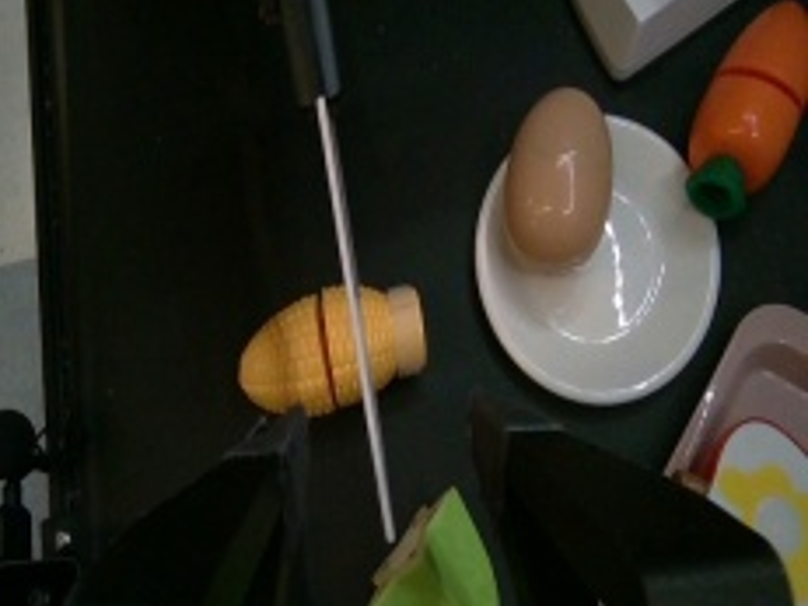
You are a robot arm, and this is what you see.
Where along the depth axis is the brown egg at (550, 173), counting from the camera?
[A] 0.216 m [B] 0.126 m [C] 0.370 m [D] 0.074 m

A

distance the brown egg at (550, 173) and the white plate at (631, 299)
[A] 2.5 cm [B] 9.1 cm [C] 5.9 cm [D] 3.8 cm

C

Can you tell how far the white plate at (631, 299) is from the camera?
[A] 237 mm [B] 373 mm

A

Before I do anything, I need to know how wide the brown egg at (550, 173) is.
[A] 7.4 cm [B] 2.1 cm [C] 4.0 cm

C

